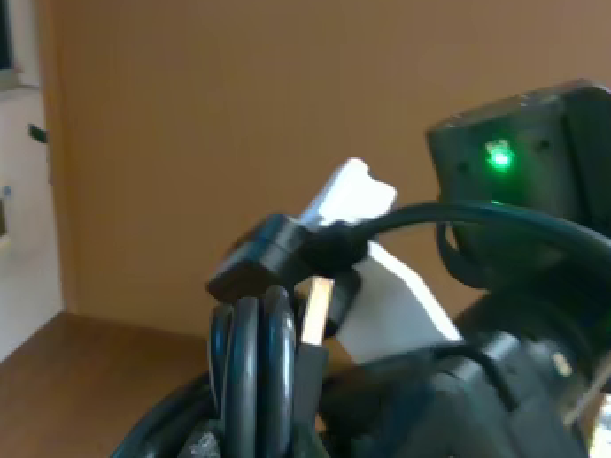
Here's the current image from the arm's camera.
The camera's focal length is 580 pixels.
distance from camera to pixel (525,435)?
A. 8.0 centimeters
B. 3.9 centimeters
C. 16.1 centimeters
C
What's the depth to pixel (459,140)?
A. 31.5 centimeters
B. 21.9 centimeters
B
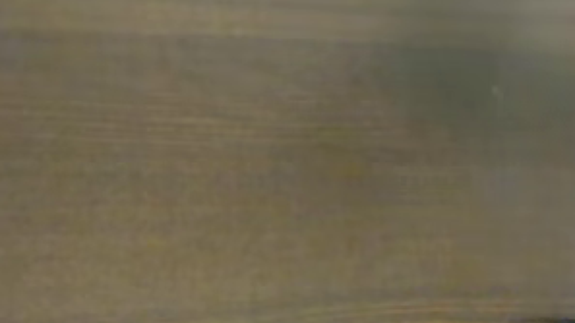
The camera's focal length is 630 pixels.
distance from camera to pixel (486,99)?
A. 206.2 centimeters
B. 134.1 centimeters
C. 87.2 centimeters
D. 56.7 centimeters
D
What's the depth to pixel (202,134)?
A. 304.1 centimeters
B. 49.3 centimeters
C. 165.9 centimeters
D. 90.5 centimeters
B
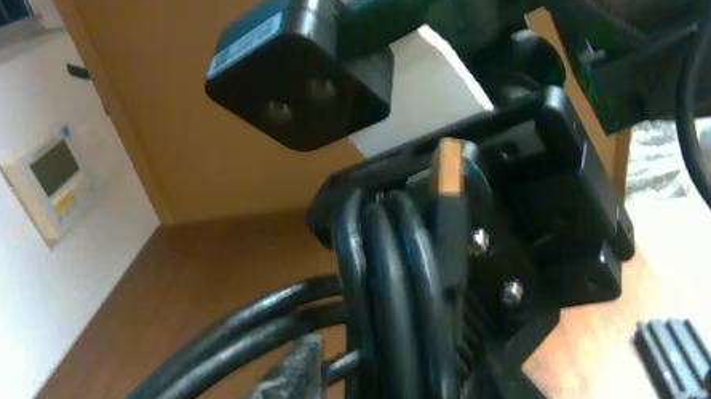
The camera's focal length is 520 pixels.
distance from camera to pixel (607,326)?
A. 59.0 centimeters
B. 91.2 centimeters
A
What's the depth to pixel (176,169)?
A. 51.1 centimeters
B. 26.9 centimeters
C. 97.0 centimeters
C
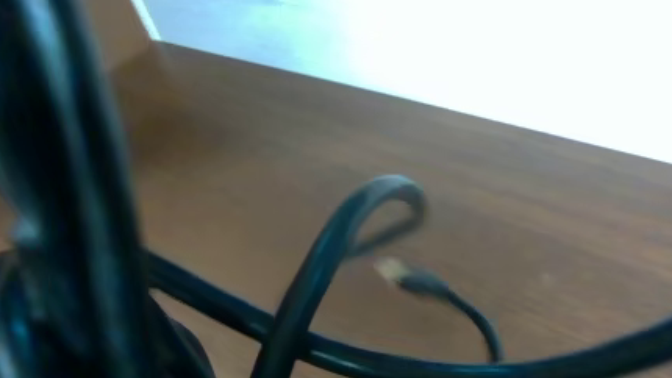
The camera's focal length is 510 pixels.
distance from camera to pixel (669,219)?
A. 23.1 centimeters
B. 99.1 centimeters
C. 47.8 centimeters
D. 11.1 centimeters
C
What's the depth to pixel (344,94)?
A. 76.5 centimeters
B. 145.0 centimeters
A
